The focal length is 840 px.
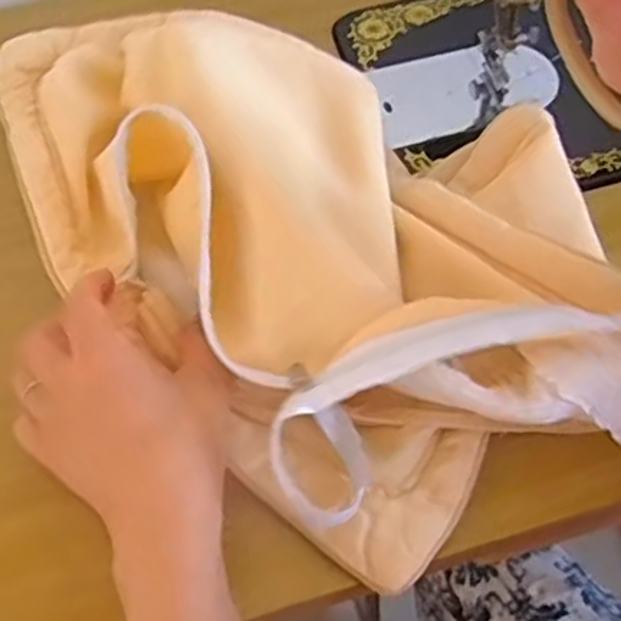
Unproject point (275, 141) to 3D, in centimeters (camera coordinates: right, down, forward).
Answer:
(-1.6, -8.0, 39.5)

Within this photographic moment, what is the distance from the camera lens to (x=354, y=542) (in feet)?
1.138

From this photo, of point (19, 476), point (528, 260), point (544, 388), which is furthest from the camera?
point (19, 476)

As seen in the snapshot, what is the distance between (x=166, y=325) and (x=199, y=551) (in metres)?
0.114

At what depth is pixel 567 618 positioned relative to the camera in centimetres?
58.8

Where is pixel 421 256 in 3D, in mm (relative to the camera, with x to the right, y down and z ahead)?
(50, -24, 378)

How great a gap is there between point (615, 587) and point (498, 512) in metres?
0.786

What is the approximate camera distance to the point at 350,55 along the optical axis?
52.3 cm

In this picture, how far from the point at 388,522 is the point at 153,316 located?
0.471 feet

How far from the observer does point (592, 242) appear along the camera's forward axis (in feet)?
1.292

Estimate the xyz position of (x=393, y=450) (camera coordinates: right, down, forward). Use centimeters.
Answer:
(3.6, 6.0, 36.3)

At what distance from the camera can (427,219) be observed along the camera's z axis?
391mm

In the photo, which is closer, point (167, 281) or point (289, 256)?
point (289, 256)

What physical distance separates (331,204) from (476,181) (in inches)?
3.26

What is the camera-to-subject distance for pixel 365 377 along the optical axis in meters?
0.307

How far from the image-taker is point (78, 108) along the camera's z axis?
466mm

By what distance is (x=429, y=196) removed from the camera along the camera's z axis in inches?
15.85

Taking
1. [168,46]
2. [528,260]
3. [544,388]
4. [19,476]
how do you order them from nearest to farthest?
1. [544,388]
2. [528,260]
3. [19,476]
4. [168,46]

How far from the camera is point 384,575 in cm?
34.2

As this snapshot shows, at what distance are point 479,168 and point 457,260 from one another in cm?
7.2

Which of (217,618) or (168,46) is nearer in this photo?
(217,618)

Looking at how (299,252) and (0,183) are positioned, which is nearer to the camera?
(299,252)

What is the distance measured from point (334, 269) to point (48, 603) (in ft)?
0.594
